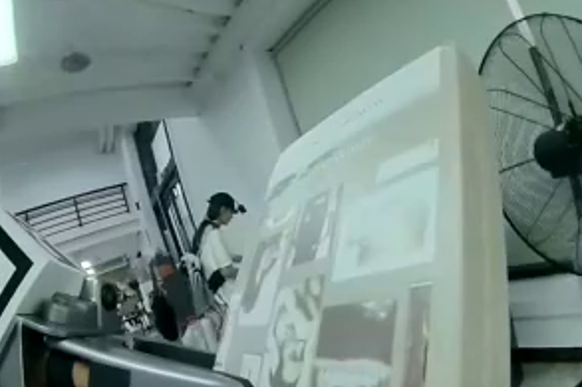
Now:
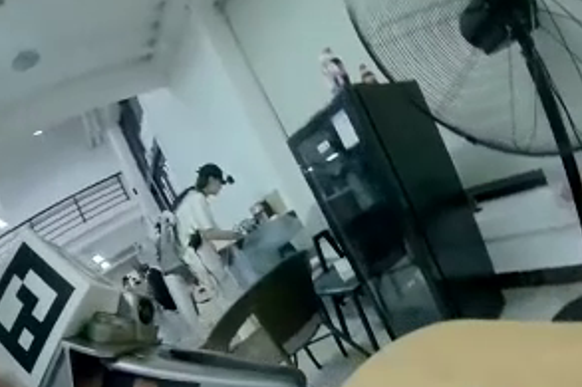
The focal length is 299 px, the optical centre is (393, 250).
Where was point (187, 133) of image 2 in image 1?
[210, 165]
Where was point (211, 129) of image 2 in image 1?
[237, 166]
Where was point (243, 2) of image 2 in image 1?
[297, 55]
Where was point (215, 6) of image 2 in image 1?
[269, 52]
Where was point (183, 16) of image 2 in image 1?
[235, 55]
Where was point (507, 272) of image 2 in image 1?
[529, 348]
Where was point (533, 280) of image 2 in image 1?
[550, 357]
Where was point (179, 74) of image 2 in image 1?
[216, 107]
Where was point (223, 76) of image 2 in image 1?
[266, 121]
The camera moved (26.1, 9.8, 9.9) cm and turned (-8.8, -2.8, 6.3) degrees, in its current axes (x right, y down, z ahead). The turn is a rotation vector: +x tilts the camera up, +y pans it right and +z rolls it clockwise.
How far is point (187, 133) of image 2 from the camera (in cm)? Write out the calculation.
Same point in image 1: (210, 165)
Lens distortion: too large to triangulate
Depth by eye ≈ 252.8 cm
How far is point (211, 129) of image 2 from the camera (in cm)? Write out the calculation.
Same point in image 1: (237, 166)
Lens distortion: too large to triangulate
Depth by eye ≈ 221.9 cm
